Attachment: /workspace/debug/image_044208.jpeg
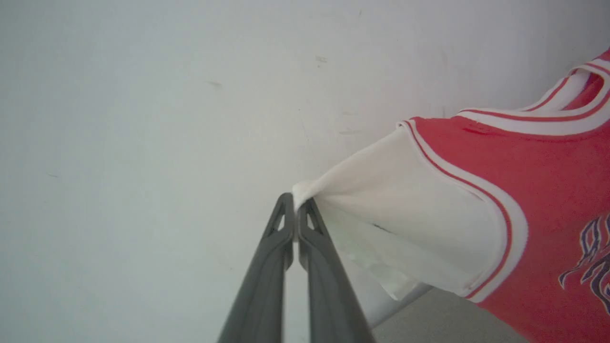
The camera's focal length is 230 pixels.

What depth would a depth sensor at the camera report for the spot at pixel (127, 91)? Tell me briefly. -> Roughly 26.0 centimetres from the viewpoint.
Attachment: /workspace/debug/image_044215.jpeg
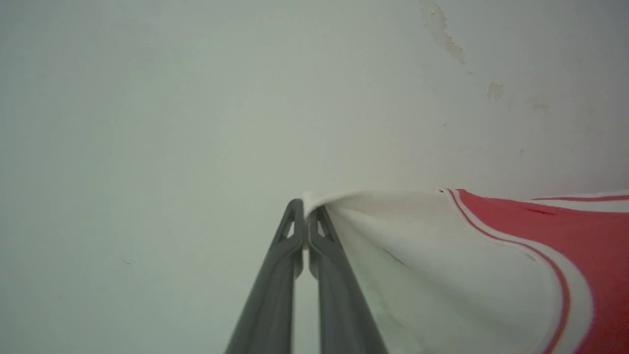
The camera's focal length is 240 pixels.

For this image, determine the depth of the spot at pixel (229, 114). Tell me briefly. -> Depth: 30.3 centimetres.
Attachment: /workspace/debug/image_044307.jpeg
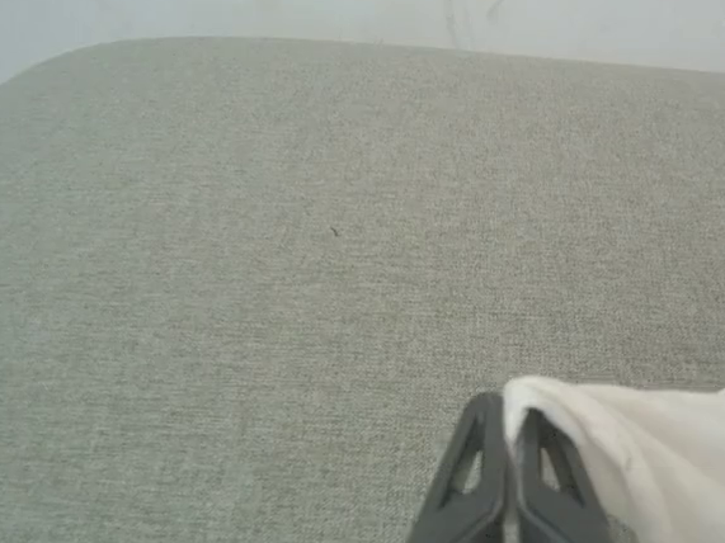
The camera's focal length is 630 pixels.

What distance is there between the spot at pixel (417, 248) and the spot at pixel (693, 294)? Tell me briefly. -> Just about 9.7 centimetres.
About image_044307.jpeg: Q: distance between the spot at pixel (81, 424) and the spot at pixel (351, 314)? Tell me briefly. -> Close to 7.8 centimetres.
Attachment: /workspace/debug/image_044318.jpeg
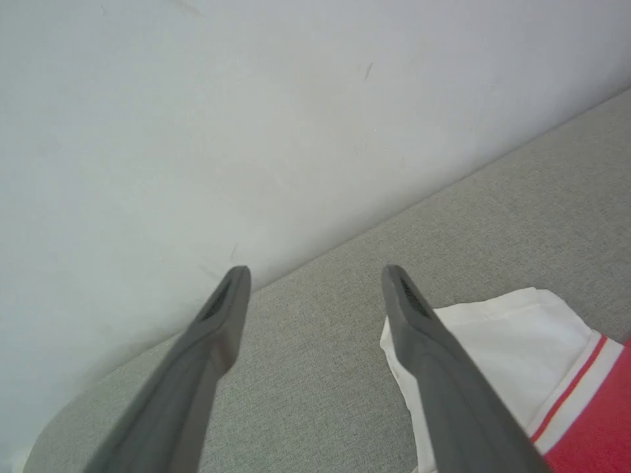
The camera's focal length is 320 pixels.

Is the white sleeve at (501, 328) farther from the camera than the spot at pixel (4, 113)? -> yes
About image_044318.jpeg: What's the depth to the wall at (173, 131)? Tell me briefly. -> Somewhere near 23.7 centimetres.
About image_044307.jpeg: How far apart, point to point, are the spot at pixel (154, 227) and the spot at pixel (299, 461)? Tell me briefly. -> 12.2 centimetres
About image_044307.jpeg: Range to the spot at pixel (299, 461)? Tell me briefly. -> The depth is 16.8 centimetres.
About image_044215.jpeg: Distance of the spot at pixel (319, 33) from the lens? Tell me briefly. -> It's roughly 29.8 centimetres from the lens.
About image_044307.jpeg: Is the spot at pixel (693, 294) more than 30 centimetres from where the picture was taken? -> no
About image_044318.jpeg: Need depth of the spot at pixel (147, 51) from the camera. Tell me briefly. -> I'd say 19.5 centimetres.
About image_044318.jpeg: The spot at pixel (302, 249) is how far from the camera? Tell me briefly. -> Estimated at 39.3 centimetres.
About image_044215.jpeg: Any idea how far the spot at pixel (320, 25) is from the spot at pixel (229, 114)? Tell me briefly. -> They're about 15.8 centimetres apart.
